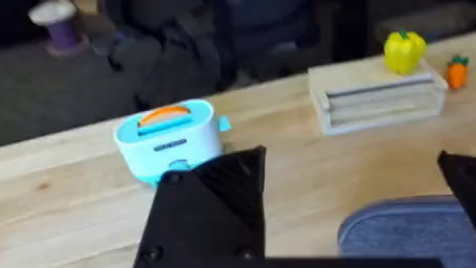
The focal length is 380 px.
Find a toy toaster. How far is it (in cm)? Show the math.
Pixel: (166, 138)
Edges: (125, 159), (215, 116)
Size in the image = √((215 − 125)² + (159 − 116)²) = 100 px
Real size ≈ 13.4 cm
Distance = focal length × real size / size in the image = 380 × 13.4 / 100 = 50.9 cm
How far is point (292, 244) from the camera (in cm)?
44.2
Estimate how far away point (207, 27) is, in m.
1.711
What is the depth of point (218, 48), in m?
1.545
